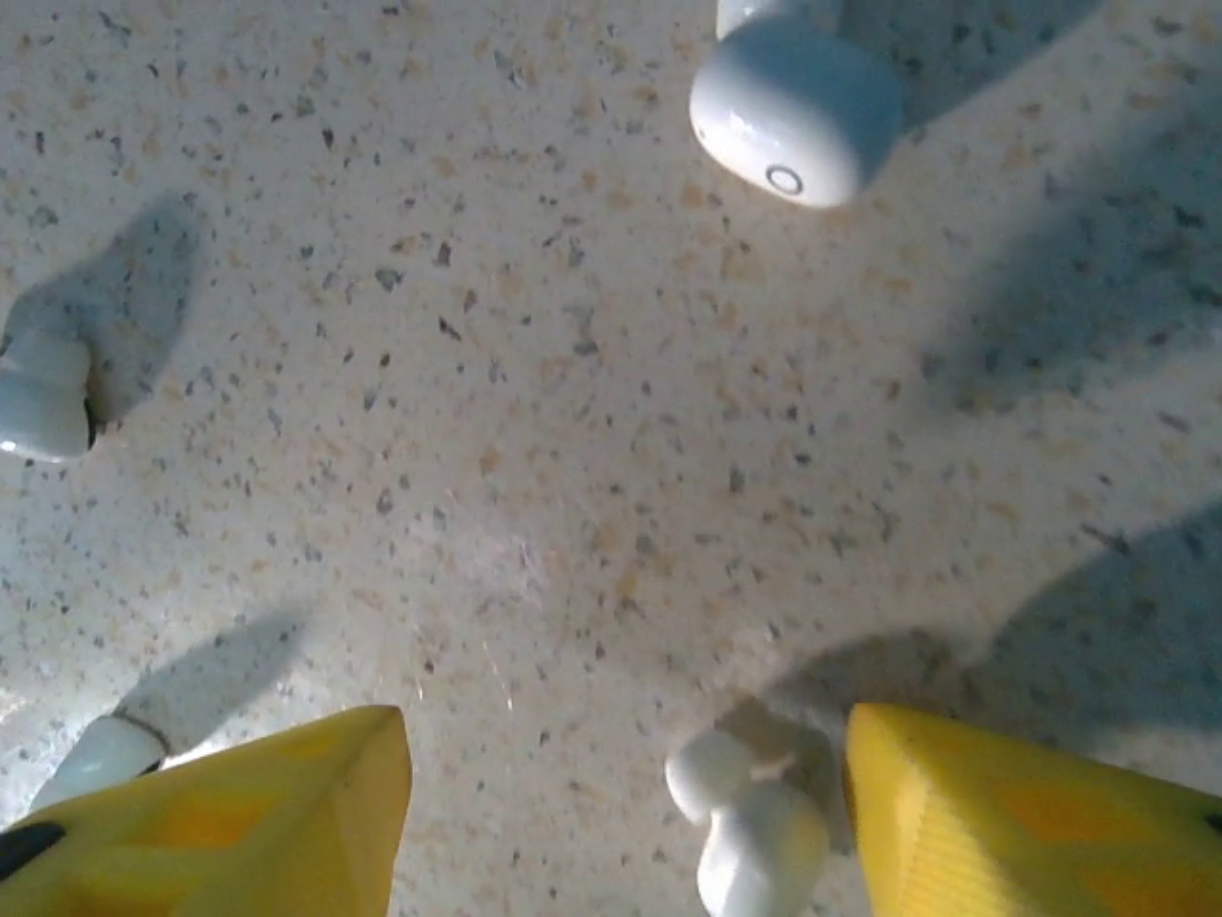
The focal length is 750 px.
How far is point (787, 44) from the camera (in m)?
0.072
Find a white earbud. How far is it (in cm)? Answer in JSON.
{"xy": [795, 109], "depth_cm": 7.1}
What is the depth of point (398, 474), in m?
0.114
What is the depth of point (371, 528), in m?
0.119
